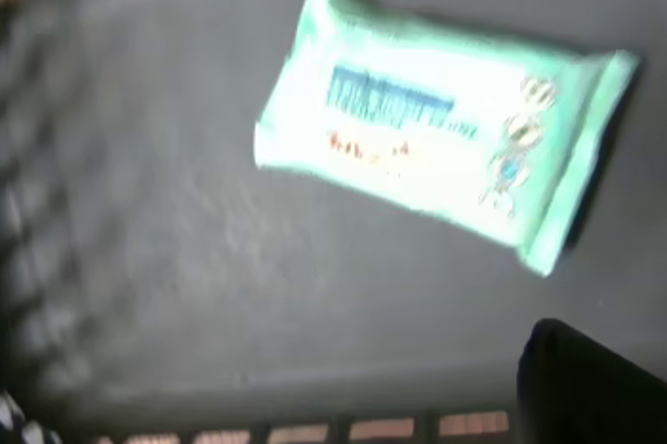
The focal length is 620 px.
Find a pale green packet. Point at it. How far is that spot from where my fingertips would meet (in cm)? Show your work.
Where the fingertips would meet: pixel (248, 353), depth ≈ 9.5 cm
Pale green packet: pixel (446, 117), depth ≈ 26.2 cm
Forward = object depth - fingertip depth = 26.2 - 9.5 = 16.7 cm
Right of the fingertips ≈ 8.2 cm
Down from the fingertips ≈ -4.1 cm
Straight-line distance = sqrt(forward^2 + right^2 + down^2) = sqrt(16.7^2 + 8.2^2 + (-4.1)^2) = 19.1 cm
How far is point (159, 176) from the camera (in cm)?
31.6
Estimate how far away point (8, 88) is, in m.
0.325
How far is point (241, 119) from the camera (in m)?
0.300
